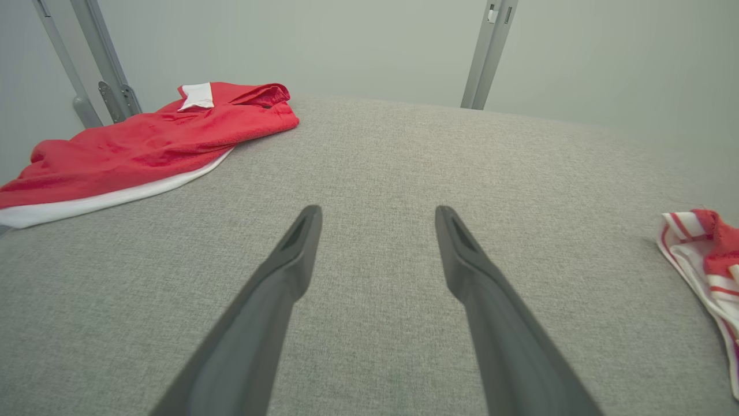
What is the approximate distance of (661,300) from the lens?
197mm

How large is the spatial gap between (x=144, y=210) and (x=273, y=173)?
114mm

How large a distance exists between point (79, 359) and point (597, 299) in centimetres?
34.0

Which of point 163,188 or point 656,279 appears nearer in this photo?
point 656,279

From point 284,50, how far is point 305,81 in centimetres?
9.0

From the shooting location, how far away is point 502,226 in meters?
0.24

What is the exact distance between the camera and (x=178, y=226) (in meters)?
0.23

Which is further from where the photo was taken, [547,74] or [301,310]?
[547,74]

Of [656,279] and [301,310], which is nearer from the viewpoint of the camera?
[301,310]

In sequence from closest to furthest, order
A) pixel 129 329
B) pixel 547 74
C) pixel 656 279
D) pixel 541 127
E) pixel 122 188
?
pixel 129 329 → pixel 656 279 → pixel 122 188 → pixel 541 127 → pixel 547 74

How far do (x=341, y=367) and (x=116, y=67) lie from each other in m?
1.03

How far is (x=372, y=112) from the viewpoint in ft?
1.35

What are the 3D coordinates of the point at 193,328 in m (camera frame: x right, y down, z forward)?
(-0.109, 0.081, 0.172)

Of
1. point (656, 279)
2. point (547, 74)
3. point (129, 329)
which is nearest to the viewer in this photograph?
point (129, 329)

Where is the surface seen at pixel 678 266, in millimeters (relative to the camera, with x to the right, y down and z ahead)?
(255, 56, 218)

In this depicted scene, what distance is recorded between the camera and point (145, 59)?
758 millimetres

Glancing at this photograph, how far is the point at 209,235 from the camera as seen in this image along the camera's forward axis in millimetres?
219

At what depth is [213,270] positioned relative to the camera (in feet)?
0.65

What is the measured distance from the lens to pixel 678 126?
2.514ft

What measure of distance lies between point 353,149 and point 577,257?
232 millimetres

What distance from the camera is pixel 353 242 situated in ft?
0.73

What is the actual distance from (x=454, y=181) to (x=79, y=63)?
3.176 feet

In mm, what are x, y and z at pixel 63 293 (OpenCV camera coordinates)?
(-208, 65, 179)
